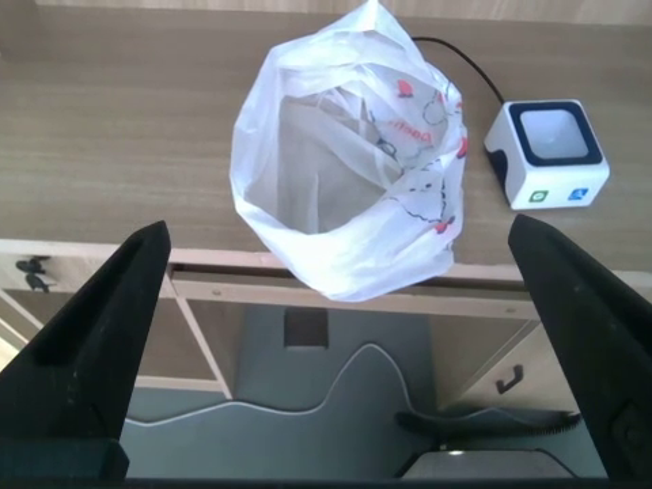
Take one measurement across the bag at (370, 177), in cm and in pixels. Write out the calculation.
Physical size ≈ 29.9 cm
Opposite edges: (266, 59), (448, 266)
Size in the image = √((448 - 266)² + (266 - 59)²) = 276 px
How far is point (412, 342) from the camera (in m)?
1.15
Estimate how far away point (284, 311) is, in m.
1.20
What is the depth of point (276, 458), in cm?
100.9
